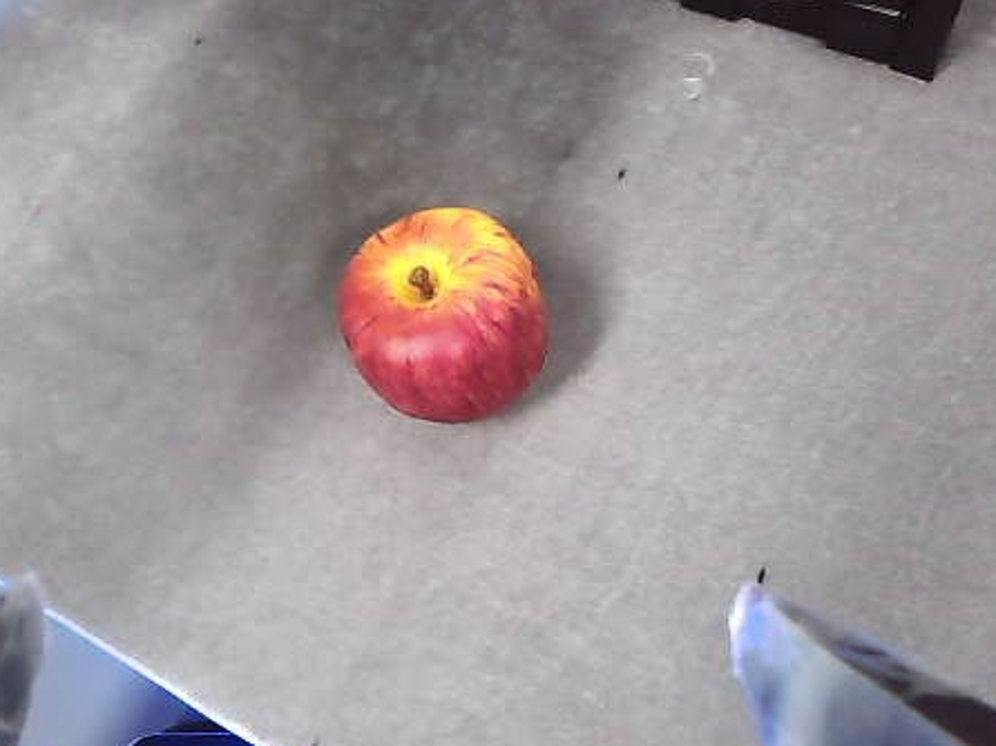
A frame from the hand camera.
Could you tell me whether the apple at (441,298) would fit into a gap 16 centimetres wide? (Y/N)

Y

